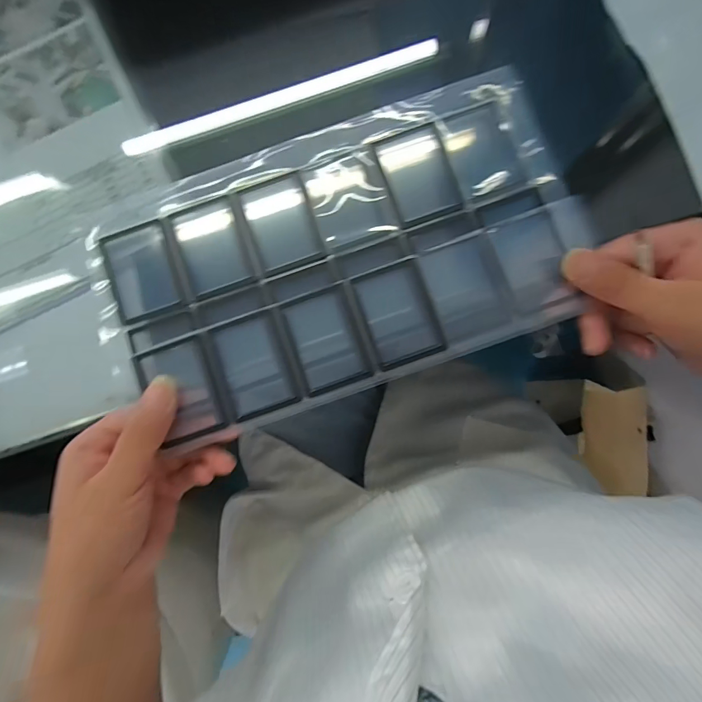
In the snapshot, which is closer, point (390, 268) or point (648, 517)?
point (648, 517)

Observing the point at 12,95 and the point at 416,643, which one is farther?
the point at 12,95

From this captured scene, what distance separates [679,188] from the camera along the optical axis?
26.0 cm

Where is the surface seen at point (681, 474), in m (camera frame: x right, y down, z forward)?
(0.571, 0.213, 0.678)

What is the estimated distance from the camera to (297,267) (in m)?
0.251

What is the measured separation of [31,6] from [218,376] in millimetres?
299

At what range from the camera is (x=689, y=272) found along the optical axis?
0.704 feet

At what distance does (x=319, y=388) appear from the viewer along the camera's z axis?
23.8 centimetres

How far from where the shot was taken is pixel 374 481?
14.27 inches

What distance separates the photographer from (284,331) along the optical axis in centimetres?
24.2

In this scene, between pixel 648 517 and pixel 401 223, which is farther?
pixel 401 223

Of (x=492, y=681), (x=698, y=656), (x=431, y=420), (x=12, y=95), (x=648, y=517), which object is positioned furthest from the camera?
(x=431, y=420)

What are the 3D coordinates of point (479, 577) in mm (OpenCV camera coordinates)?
(66, 116, 201)

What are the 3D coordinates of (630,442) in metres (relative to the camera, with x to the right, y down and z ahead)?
(0.543, 0.178, 0.763)

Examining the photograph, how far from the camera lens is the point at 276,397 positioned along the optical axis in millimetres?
237

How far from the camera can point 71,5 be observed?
276 mm

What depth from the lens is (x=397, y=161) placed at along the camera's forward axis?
0.821 ft

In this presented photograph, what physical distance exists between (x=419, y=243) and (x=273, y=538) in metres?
0.299

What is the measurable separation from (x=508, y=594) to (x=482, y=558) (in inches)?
0.79

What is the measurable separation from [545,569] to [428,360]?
0.394 ft

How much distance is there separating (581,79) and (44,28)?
390mm

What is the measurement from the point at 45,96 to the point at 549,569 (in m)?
0.423

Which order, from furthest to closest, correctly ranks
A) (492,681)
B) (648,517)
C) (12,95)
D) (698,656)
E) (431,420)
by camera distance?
(431,420) > (12,95) > (648,517) > (492,681) > (698,656)
